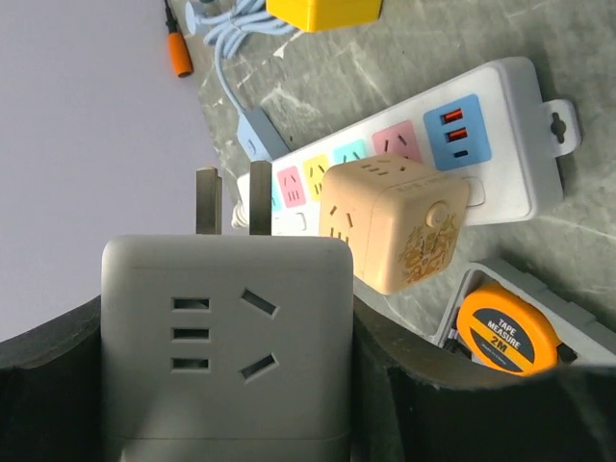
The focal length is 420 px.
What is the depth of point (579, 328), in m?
0.204
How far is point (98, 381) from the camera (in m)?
0.093
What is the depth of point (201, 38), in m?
0.578
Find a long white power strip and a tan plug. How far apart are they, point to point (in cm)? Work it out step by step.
Long white power strip: pixel (479, 129), depth: about 20.6 cm
Tan plug: pixel (394, 202), depth: about 19.5 cm
Offset in the image plane: about 6.0 cm
Depth offset = 20.6 - 19.5 = 1.1 cm
Total distance = sqrt(offset in the image plane^2 + depth offset^2) = sqrt(6.0^2 + 1.1^2) = 6.1 cm
